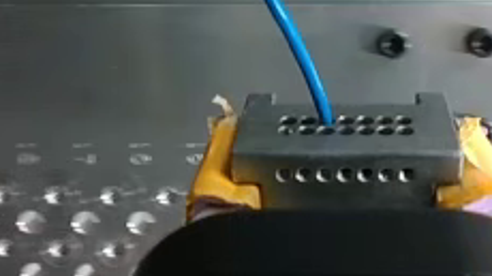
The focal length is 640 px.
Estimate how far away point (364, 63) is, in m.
0.22
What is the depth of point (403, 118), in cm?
12.3
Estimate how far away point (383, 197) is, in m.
0.12
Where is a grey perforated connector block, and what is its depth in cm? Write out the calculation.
Position in the image: (373, 161)
Edges: (234, 150), (458, 150)
Span in the image = 458 - 234 = 224 px
True span ≈ 4.0 cm
Distance from the camera = focal length * true span / span in the image = 640 * 4.0 / 224 = 11.4 cm
